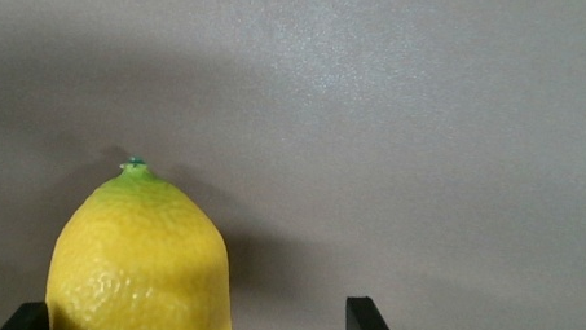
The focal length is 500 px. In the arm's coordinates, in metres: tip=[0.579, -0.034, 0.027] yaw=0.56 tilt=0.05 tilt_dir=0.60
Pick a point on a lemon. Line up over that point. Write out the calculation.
Lemon: pixel (136, 284)
Where the gripper would land: (200, 306)
Gap right in the picture ≈ -0.016 m
Gap up in the picture ≈ 0.021 m
Picture right, in the arm's axes = (cos(yaw), sin(yaw)) = (cos(0.56), sin(0.56)) = (0.847, 0.531)
Picture up, in the arm's axes = (-sin(yaw), cos(yaw)) = (-0.531, 0.847)
Move = gap right × picture right + gap up × picture up = -0.016 × (0.847, 0.531) + 0.021 × (-0.531, 0.847) = (-0.025, 0.009) m
Goal = tip + move = (0.579, -0.034) + (-0.025, 0.009) = (0.554, -0.025) m
Distance to move = √((-0.025)² + 0.009²) = 0.027 m
Lined up before moving (within 0.02 m)? 0.027 ≥ 0.02, so no
